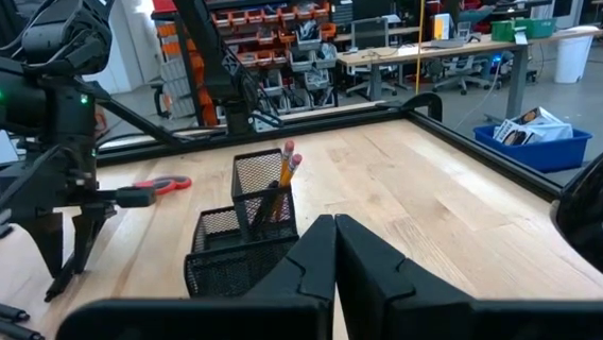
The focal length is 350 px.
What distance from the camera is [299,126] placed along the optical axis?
0.742 m

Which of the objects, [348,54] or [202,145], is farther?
[348,54]

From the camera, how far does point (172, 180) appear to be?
564 millimetres

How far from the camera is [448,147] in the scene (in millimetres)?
594

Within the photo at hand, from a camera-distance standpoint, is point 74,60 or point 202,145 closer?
point 74,60

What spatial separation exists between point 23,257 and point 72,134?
0.204m

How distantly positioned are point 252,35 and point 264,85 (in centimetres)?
32.4

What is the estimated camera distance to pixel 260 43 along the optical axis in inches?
85.86

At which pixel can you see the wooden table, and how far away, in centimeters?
[435, 204], 43.4 centimeters

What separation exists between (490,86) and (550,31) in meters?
1.745

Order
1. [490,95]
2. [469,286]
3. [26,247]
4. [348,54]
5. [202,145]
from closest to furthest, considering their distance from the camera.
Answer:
[469,286] < [26,247] < [202,145] < [348,54] < [490,95]

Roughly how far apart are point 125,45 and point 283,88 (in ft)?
10.739

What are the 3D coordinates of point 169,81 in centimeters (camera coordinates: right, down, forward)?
(-102.7, -69.0, 265.4)

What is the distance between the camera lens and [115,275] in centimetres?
37.6

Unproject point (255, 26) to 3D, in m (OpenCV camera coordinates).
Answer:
(-0.290, -0.905, 2.149)

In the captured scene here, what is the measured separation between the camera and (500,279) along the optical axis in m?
0.310

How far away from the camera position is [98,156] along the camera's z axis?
71.0 centimetres

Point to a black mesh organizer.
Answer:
(242, 243)

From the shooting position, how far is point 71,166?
0.339m
